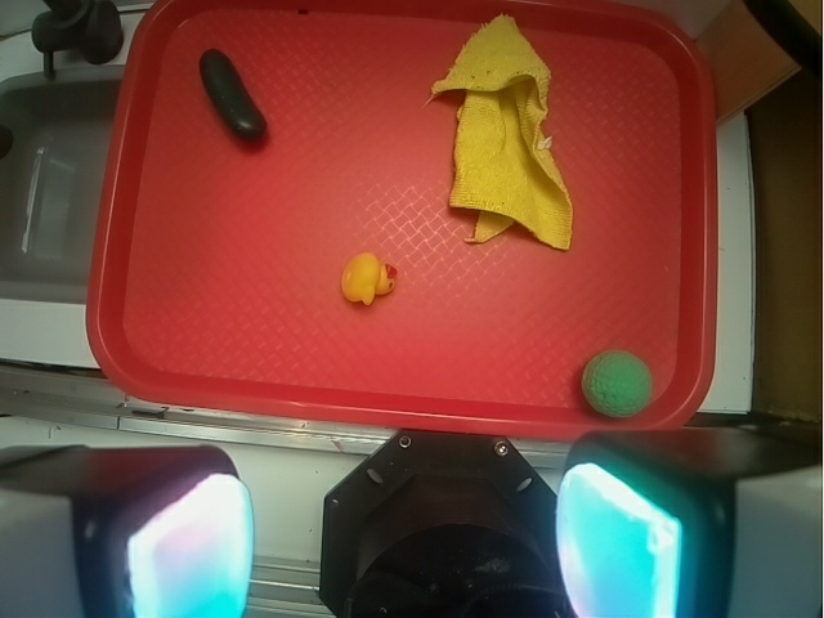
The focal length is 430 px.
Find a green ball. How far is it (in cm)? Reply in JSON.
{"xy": [618, 384], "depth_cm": 25.4}
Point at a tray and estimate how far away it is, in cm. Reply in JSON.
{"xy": [259, 349], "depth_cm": 28.2}
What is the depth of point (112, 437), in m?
0.281
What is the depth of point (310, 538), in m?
0.276
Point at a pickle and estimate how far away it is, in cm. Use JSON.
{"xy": [232, 94], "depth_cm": 27.2}
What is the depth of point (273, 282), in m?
0.284
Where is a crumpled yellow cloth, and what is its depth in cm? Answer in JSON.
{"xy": [507, 134], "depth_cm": 28.2}
